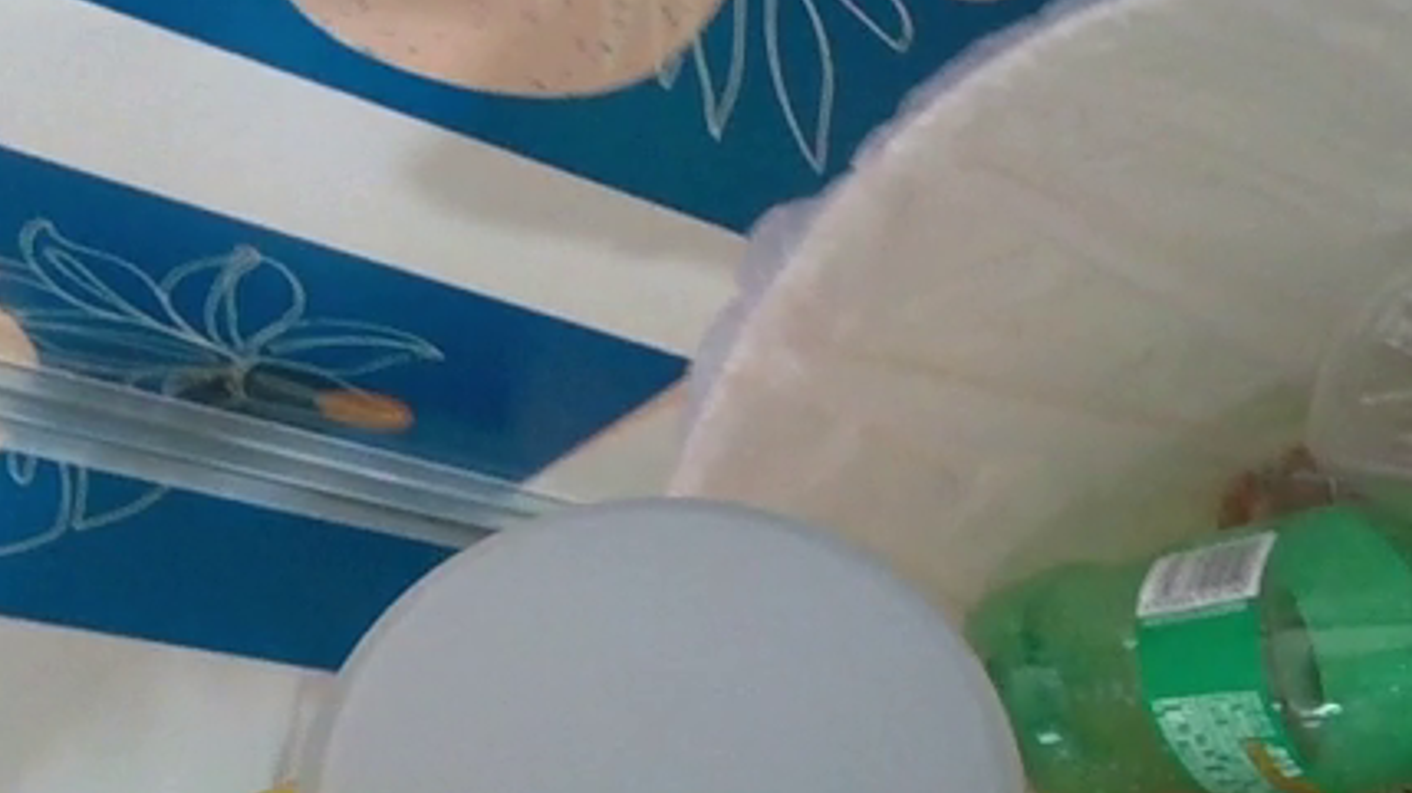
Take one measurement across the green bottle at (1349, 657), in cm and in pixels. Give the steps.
Real size ≈ 5.6 cm
Edges: (1316, 512), (1381, 791)
Apparent size = sqrt((1381 - 1316)^2 + (791 - 512)^2) = 286 px
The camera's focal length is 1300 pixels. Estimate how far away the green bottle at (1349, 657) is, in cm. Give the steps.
Distance = focal length * real size / apparent size = 1300 * 5.6 / 286 = 25.5 cm
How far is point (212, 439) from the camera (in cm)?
82.1
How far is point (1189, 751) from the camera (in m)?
0.273
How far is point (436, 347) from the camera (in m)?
0.706
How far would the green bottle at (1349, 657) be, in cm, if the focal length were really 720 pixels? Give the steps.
Distance = focal length * real size / apparent size = 720 * 5.6 / 286 = 14.1 cm
